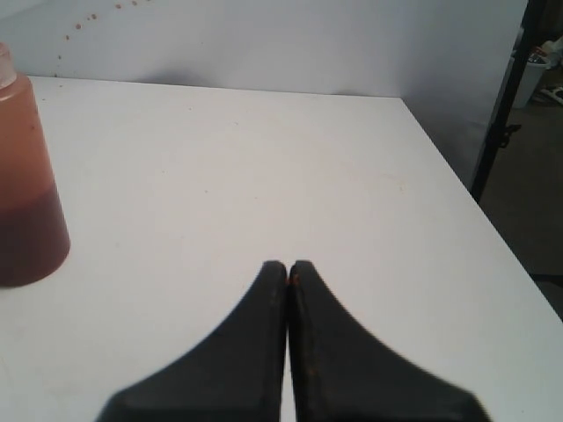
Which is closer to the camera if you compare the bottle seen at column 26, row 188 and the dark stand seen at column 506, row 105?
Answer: bottle
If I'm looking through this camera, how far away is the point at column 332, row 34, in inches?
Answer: 26.8
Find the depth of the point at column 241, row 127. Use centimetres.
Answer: 60.3
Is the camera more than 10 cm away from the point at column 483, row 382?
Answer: Yes.
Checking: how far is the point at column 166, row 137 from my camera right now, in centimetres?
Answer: 55.7
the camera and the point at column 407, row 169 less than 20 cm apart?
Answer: No.
